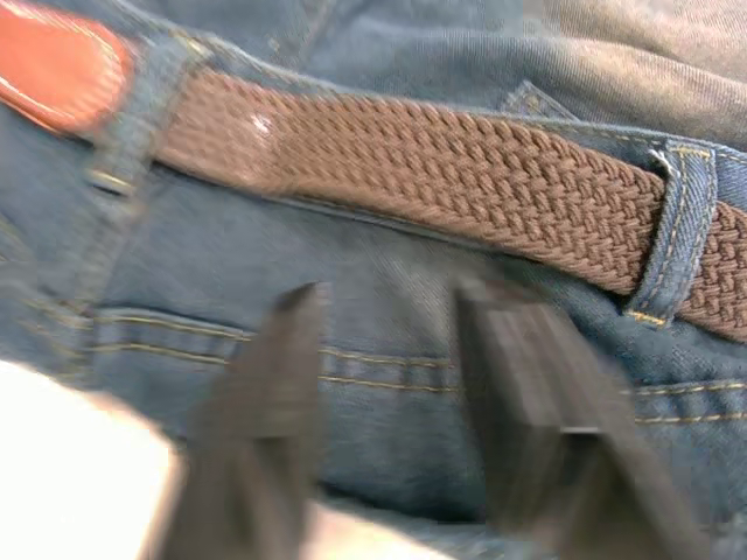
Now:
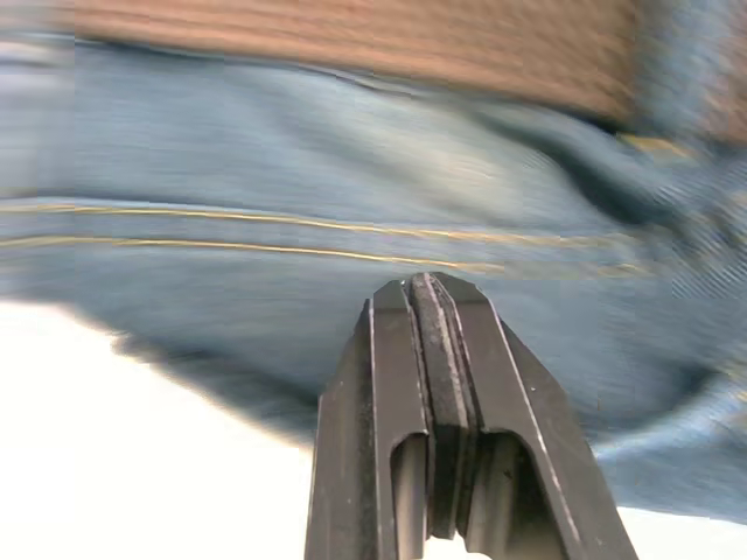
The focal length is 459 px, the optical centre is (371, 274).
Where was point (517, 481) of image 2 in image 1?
on the gripper
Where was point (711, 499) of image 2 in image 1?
out of view
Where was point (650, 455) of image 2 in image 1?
out of view
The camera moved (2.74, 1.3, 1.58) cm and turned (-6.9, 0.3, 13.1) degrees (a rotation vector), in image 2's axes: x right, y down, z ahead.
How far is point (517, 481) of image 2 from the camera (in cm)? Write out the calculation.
Match in image 1: it moves with the camera, so can't triangulate
Depth by eye: about 5.6 cm
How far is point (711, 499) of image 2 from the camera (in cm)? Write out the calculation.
Match in image 1: out of view, so can't triangulate
Depth by eye: about 9.1 cm
